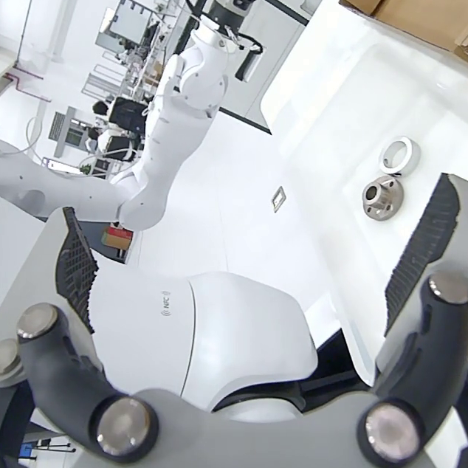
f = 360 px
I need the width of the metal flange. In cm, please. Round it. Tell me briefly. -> My estimate is 6 centimeters.
